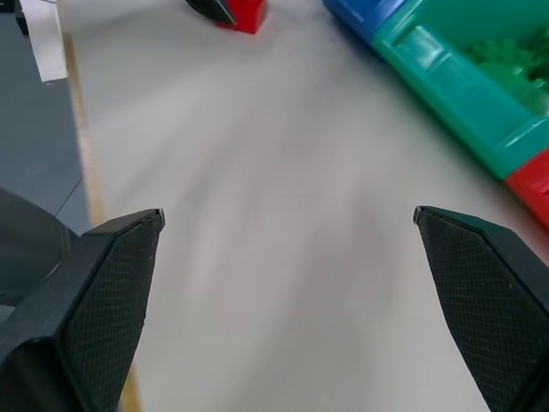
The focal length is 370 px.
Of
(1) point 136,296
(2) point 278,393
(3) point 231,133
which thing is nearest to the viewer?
(1) point 136,296

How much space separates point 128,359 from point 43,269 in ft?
1.137

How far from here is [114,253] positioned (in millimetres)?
71

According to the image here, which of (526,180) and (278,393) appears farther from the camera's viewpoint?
(526,180)

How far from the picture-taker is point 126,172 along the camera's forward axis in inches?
7.62

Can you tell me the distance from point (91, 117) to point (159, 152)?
4.9cm

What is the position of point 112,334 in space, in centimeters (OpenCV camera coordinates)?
(-3.0, 2.4, 6.9)

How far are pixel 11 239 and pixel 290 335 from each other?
0.974 feet

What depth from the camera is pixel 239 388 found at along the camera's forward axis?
138 mm

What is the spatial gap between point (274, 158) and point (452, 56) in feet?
0.385

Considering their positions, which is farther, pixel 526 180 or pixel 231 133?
pixel 231 133

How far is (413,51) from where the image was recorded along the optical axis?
0.222m

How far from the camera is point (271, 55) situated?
273mm

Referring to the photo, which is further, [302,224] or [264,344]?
[302,224]

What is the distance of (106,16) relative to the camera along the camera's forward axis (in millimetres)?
277

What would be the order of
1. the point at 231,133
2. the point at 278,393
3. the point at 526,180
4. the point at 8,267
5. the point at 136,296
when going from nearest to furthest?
the point at 136,296 → the point at 278,393 → the point at 526,180 → the point at 231,133 → the point at 8,267

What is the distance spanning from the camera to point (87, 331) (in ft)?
0.199

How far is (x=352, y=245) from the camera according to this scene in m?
0.179

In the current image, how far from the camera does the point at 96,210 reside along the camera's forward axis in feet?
0.582

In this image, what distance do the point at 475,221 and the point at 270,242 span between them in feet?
0.355

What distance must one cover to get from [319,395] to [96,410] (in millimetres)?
95

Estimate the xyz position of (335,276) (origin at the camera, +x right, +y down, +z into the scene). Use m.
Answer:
(0.028, 0.032, 0.168)

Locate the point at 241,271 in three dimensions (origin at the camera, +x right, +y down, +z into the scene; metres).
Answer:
(-0.015, 0.029, 0.168)
